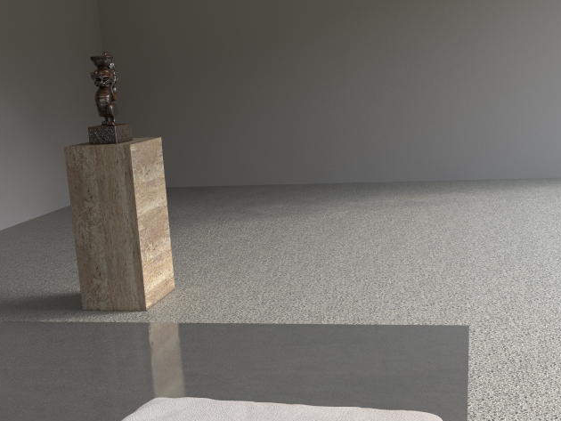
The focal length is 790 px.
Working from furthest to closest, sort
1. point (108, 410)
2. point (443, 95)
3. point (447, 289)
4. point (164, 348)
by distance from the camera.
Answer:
point (443, 95) → point (447, 289) → point (164, 348) → point (108, 410)

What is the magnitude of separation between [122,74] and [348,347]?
477 centimetres

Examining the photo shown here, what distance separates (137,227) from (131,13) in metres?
3.98

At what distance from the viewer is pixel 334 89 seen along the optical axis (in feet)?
21.3

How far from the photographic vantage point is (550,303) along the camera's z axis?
3064 millimetres

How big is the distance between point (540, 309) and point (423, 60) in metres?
3.66

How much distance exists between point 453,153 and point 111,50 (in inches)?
120

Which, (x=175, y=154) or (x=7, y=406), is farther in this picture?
(x=175, y=154)

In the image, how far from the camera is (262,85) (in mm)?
6640

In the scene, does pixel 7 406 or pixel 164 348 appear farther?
pixel 164 348

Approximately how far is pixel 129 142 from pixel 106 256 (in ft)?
1.59

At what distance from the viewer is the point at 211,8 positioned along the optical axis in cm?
662

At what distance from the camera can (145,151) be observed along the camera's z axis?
11.0 ft

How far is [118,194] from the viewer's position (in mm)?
3270

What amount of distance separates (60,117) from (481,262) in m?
3.75

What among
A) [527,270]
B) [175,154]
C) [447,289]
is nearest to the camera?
[447,289]

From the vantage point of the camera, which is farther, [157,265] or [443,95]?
[443,95]

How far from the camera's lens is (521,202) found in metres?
5.24

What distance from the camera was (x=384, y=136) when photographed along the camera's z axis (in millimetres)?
6474

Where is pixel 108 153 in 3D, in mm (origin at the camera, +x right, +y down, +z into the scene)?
(-695, -230, 3247)

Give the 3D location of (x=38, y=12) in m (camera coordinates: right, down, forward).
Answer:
(-1.77, -1.46, 5.95)

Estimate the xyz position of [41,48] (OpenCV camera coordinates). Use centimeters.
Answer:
(-176, -120, 597)

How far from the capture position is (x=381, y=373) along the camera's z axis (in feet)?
8.15
